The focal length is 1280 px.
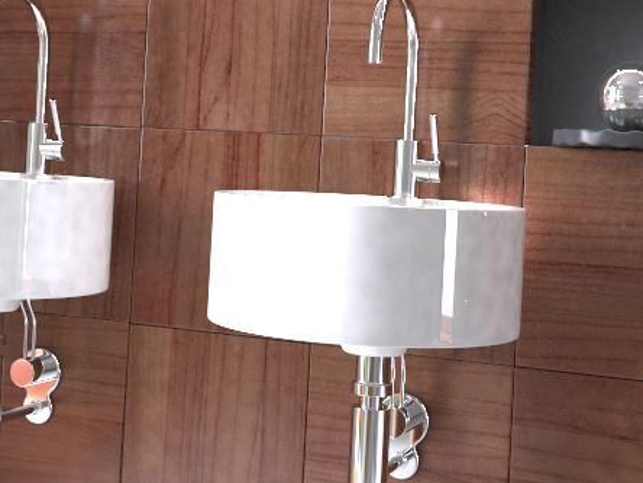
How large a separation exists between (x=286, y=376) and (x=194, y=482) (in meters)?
0.23

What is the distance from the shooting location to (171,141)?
2.06m

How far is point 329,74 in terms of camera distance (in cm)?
196

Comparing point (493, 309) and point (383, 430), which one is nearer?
point (493, 309)

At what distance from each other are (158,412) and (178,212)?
322 millimetres

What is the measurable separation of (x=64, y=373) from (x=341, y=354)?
49cm

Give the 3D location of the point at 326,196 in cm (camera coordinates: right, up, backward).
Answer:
(1, 7, -191)

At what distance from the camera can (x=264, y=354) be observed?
6.61 feet

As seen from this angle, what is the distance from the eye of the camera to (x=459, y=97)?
74.3 inches

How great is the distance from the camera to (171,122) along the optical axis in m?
2.06

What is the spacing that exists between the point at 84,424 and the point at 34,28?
665mm

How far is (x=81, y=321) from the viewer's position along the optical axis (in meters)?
2.13

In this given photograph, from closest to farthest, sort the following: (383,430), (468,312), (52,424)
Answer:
(468,312) → (383,430) → (52,424)

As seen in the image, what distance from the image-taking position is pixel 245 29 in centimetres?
201

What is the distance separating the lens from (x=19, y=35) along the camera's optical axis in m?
2.16

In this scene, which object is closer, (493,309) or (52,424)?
(493,309)

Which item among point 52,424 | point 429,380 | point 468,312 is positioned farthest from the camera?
point 52,424

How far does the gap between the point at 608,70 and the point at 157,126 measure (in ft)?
2.39

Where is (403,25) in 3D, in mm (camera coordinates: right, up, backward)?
(123, 324, -1912)

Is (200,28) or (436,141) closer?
(436,141)

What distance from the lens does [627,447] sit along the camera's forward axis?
182cm

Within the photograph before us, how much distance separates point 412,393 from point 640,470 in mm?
339

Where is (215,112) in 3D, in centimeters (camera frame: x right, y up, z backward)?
(-17, 20, -203)
